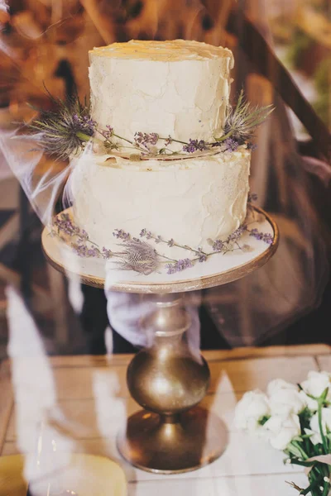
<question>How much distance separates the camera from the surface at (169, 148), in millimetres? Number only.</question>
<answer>992</answer>
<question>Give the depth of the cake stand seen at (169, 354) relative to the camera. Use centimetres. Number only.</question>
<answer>115.4</answer>
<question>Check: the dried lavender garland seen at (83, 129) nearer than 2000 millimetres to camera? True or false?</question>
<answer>true</answer>
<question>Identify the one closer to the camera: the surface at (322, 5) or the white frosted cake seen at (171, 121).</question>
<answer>white frosted cake seen at (171, 121)</answer>
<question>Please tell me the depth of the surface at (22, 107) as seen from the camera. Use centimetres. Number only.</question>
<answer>104.5</answer>
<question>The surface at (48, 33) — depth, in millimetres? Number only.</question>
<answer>1049</answer>
